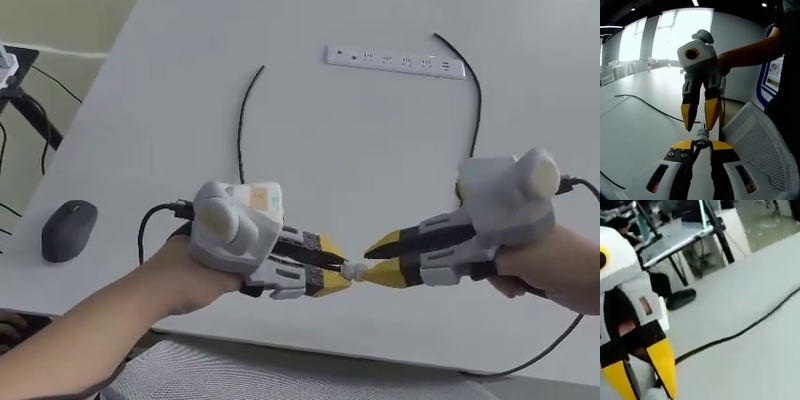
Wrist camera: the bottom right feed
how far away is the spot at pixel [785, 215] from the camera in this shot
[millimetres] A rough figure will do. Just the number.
3441
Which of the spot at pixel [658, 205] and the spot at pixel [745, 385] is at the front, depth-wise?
spot at pixel [745, 385]
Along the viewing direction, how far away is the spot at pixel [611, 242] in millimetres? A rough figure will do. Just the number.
146
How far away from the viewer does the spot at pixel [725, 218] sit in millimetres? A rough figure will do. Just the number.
1784
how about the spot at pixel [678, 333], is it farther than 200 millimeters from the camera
yes
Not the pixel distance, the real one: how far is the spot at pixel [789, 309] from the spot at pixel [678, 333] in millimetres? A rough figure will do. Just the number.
268
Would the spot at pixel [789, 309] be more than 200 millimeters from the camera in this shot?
yes
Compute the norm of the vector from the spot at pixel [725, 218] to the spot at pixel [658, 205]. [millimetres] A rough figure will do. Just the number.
3322
